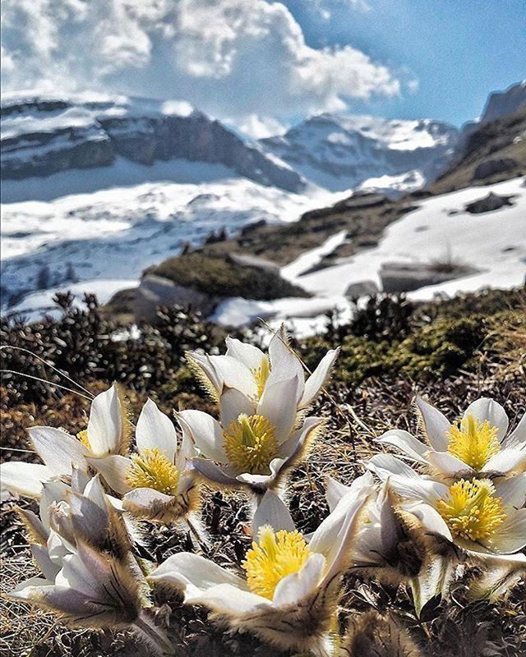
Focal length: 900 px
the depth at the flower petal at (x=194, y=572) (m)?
about 0.253m

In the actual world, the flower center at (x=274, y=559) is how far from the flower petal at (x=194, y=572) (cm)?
about 2.3cm

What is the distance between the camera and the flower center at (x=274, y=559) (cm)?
about 25.1cm

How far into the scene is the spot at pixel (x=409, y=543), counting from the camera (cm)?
about 26.8cm

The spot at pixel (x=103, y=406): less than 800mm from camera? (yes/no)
yes

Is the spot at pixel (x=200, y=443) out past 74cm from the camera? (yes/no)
no

